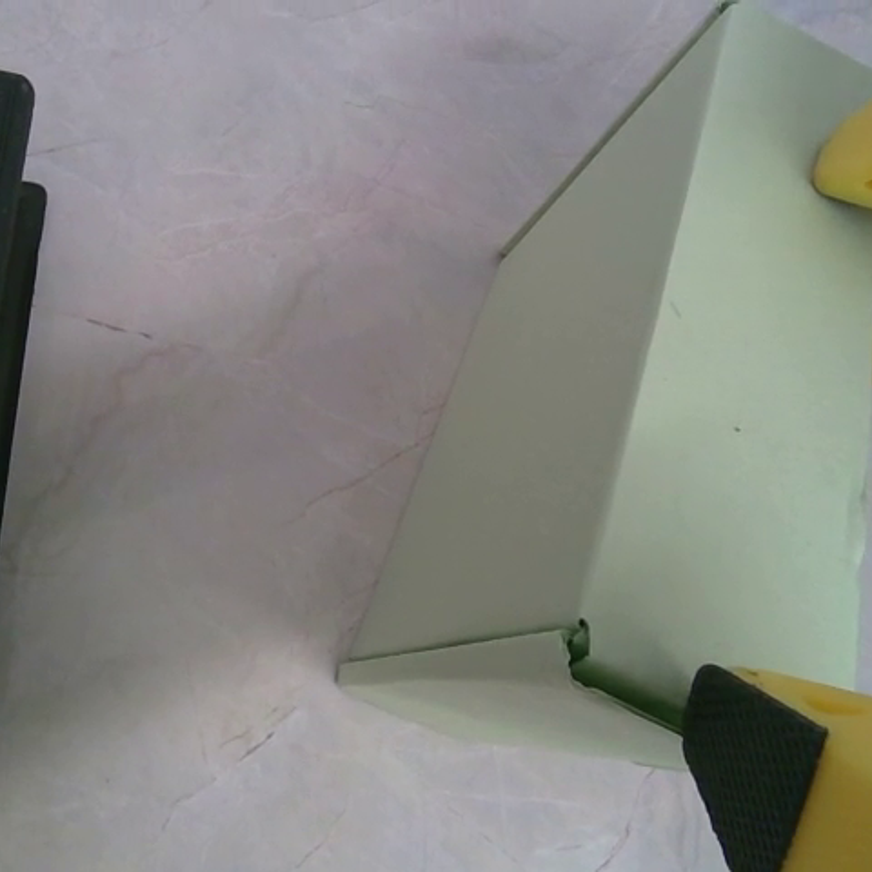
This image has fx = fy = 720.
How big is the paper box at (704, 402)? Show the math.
Physical span: about 15.3 cm
Endpoints: (567, 750), (841, 55)
Span in the image = sqrt((841 - 567)^2 + (750 - 55)^2) = 747 px
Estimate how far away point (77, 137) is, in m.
0.21
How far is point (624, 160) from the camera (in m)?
0.17
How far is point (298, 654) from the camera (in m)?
0.18
